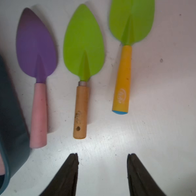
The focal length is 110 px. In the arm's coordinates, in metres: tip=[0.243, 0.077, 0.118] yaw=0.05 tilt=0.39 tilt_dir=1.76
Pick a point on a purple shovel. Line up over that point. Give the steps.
Purple shovel: at (36, 50)
Where the gripper would land: (109, 121)
Error right in the picture ≈ -0.133 m
Error up in the picture ≈ 0.122 m
Picture right, in the arm's axes = (cos(yaw), sin(yaw)) = (cos(0.05), sin(0.05)) = (0.999, 0.050)
Picture up, in the arm's axes = (-sin(yaw), cos(yaw)) = (-0.050, 0.999)
Move = error right × picture right + error up × picture up = -0.133 × (0.999, 0.050) + 0.122 × (-0.050, 0.999) = (-0.139, 0.115) m
New position = tip + move = (0.243, 0.077) + (-0.139, 0.115) = (0.104, 0.192) m
Distance to move = √((-0.139)² + 0.115²) = 0.180 m
Lined up to begin with (within 0.02 m)? 0.180 ≥ 0.02, so no
